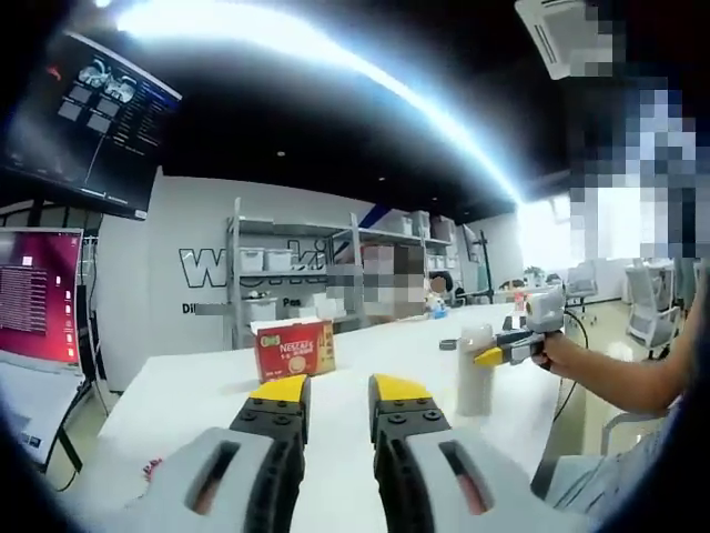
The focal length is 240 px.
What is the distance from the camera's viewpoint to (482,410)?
1.062 feet

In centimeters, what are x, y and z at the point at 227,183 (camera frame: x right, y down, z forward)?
(-157.6, -112.7, 264.4)

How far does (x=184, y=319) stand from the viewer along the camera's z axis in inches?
84.90

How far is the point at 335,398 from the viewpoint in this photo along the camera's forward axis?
50.1cm

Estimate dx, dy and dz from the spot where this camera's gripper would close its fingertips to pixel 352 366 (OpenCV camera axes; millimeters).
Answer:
(17, 278, 619)

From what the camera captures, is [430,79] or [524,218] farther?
[524,218]

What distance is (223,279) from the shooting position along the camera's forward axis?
2511 mm

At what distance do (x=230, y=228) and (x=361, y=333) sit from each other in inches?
84.74

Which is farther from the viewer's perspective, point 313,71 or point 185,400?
point 313,71

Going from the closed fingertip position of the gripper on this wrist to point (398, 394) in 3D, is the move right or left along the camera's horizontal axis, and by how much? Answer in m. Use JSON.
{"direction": "right", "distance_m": 0.024}

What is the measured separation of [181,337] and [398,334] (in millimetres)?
2383

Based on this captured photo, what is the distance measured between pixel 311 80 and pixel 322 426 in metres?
2.298

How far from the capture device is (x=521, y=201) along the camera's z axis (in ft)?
13.355

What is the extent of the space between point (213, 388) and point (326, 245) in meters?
2.988

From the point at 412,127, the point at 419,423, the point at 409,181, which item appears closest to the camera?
the point at 419,423

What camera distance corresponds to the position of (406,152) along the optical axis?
281.6 centimetres

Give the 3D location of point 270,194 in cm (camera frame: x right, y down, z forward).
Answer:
(-107.6, -103.2, 300.4)

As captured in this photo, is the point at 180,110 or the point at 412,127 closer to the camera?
the point at 180,110

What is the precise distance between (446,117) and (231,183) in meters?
2.707

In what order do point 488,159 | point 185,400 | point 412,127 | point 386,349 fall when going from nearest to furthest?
point 185,400 → point 386,349 → point 412,127 → point 488,159

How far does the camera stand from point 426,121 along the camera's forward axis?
7.246 ft

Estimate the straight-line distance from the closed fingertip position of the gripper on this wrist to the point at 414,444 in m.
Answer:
0.074

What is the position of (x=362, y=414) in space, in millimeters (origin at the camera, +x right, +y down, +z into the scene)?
(29, 294, 408)

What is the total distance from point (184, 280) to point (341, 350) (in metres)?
2.225

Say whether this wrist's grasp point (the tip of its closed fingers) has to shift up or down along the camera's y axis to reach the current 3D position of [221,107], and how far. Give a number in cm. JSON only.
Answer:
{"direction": "up", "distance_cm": 157.0}

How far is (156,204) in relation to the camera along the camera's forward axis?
2.002 meters

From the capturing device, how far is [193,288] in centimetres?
227.3
